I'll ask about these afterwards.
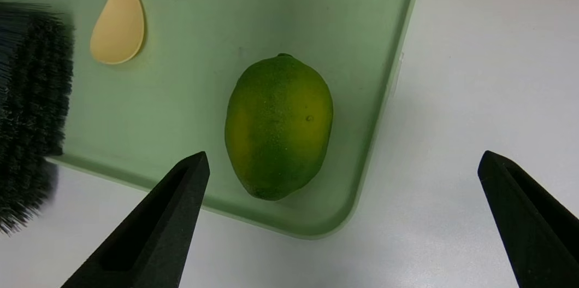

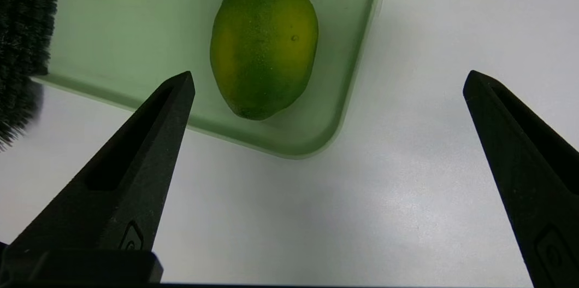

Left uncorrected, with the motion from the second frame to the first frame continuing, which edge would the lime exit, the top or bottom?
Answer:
bottom
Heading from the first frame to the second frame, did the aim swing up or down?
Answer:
down
